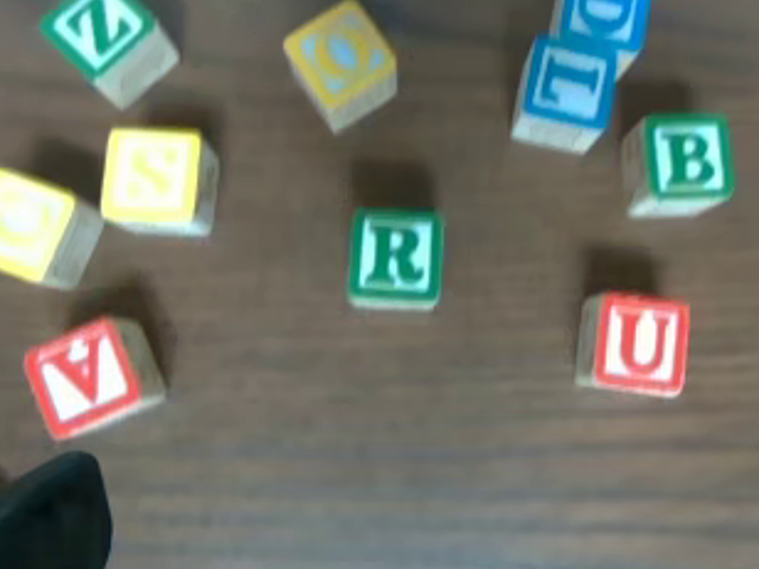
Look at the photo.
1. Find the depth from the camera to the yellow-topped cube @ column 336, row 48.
0.274 m
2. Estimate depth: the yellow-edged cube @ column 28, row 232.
0.256 m
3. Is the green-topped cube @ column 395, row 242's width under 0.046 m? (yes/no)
yes
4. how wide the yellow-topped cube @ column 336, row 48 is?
0.031 m
